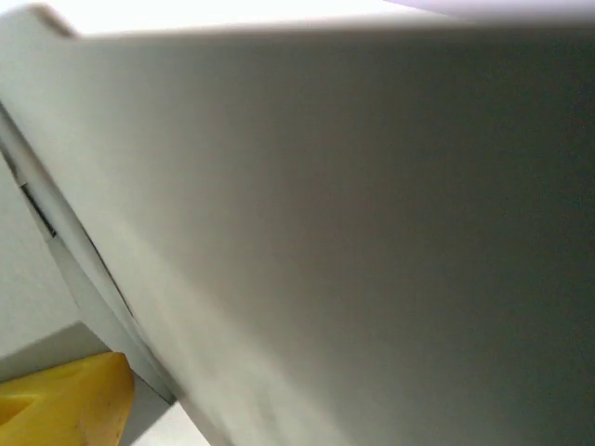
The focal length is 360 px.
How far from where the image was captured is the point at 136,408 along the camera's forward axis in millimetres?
100

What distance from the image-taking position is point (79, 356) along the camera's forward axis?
89 millimetres

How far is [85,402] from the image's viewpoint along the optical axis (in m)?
0.076

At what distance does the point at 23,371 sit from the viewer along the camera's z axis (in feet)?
0.272

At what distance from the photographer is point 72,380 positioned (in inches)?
2.99

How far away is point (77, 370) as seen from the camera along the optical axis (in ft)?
0.265

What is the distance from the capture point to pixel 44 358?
85mm

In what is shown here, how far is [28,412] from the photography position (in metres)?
0.065
